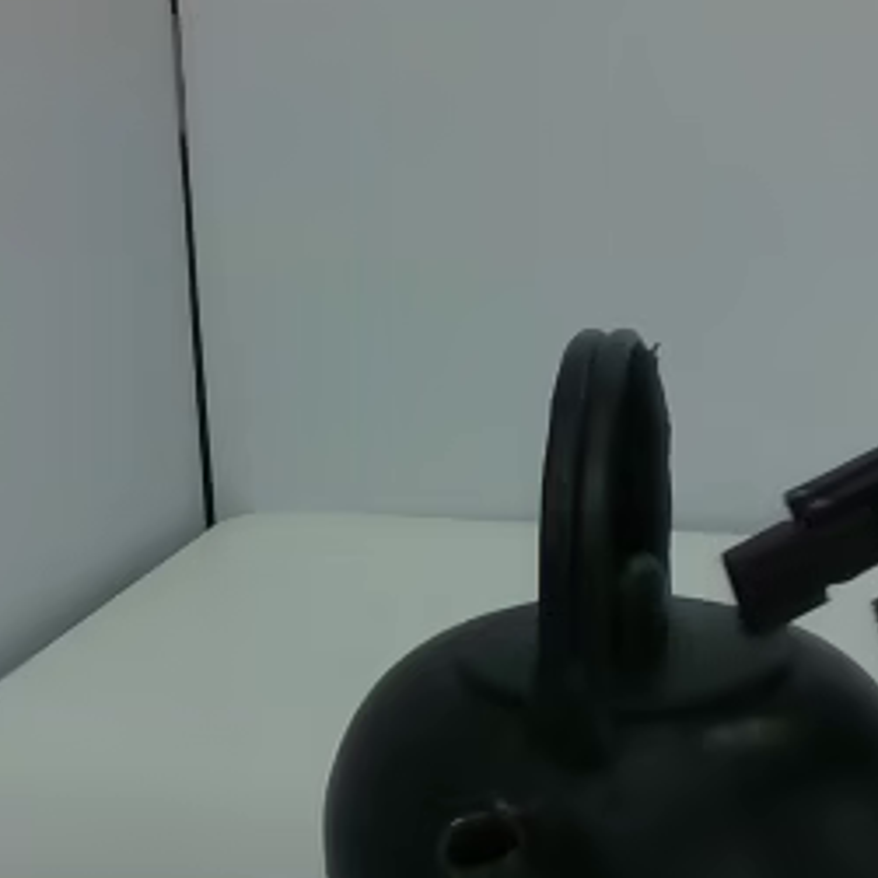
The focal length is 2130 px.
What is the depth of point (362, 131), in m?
0.83
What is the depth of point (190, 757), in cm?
66.9
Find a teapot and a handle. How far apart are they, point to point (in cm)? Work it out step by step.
Teapot: pixel (631, 827), depth ~ 43.5 cm
Handle: pixel (610, 501), depth ~ 42.9 cm
Gap in the image plane ~ 6.6 cm
Depth gap = 43.5 - 42.9 = 0.6 cm
Straight-line distance = sqrt(gap in the image plane**2 + depth gap**2) = sqrt(6.6**2 + 0.6**2) = 6.6 cm
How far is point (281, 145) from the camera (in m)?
0.84
